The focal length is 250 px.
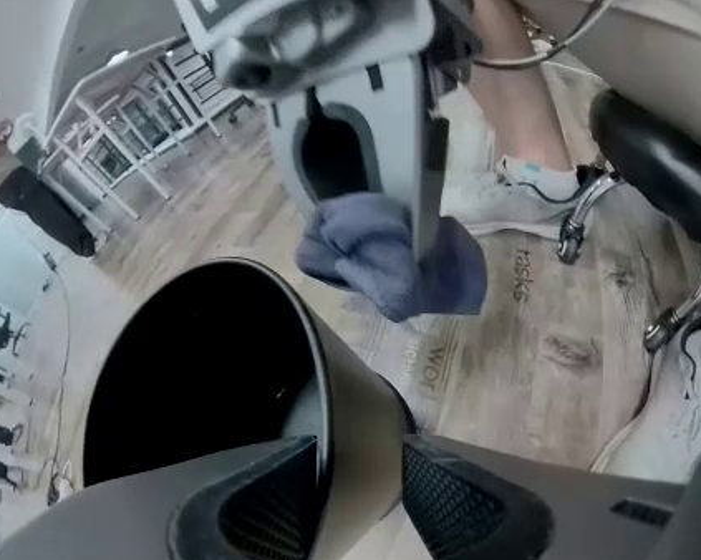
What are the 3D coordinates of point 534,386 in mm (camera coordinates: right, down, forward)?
(229, 127, 247)

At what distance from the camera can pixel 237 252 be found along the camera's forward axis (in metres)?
0.629

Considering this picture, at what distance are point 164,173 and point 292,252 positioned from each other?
6.524 feet

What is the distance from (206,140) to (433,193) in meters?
2.285

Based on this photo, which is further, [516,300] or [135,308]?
[135,308]

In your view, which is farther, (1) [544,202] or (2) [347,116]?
(1) [544,202]

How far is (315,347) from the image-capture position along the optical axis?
10.1 centimetres

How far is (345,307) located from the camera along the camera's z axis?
1.356ft

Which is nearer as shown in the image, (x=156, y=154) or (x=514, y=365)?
(x=514, y=365)

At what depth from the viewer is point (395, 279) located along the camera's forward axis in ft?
0.311

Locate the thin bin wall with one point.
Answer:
(352,406)

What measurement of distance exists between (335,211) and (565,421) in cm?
34.2

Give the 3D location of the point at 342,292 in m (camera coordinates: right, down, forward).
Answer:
(-0.015, 0.021, 0.434)

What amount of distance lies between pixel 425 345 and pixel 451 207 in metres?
0.244

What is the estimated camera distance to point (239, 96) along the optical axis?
7.228 ft

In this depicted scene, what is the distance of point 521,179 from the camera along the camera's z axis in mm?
319

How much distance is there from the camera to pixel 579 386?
0.224 meters

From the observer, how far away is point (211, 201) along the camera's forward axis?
0.913m
